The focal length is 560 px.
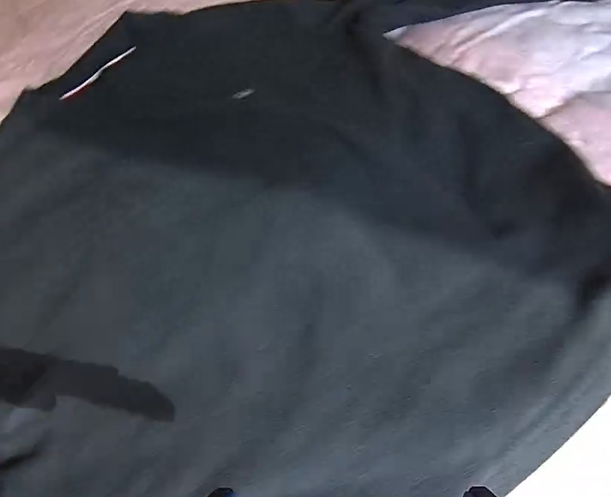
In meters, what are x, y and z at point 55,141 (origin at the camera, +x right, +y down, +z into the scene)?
(-0.214, -0.100, 0.446)

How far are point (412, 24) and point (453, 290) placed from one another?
321 millimetres

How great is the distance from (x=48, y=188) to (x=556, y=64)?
1.330 feet

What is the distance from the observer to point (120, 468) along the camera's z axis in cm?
23.9

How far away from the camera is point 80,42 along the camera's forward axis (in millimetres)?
583

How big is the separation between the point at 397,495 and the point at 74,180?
328 millimetres

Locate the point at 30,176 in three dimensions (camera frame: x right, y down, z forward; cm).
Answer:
(-22.7, -6.9, 42.4)

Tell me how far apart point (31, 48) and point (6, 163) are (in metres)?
0.254

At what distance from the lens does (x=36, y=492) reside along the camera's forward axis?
23.9cm

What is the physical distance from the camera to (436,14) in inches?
19.08

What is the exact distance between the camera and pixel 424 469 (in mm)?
217

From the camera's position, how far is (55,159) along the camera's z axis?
0.429 m

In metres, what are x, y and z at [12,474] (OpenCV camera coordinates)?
(-0.158, 0.110, 0.248)

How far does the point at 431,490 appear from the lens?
21.0 centimetres

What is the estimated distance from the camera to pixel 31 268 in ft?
1.155

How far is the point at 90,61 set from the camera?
0.509m
